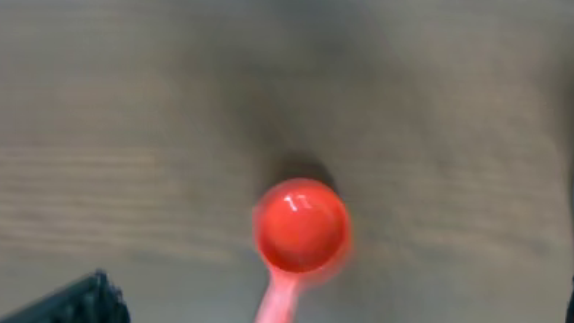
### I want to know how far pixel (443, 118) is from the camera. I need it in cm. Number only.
37.0

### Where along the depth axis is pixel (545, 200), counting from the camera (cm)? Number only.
35.1

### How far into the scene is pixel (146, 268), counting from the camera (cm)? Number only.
35.3

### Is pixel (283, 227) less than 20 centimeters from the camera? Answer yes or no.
No

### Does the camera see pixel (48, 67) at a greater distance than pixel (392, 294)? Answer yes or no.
Yes

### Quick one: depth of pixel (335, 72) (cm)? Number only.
38.3

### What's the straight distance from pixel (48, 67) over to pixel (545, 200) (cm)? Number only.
40.4

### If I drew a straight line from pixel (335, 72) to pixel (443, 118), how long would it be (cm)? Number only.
9.6

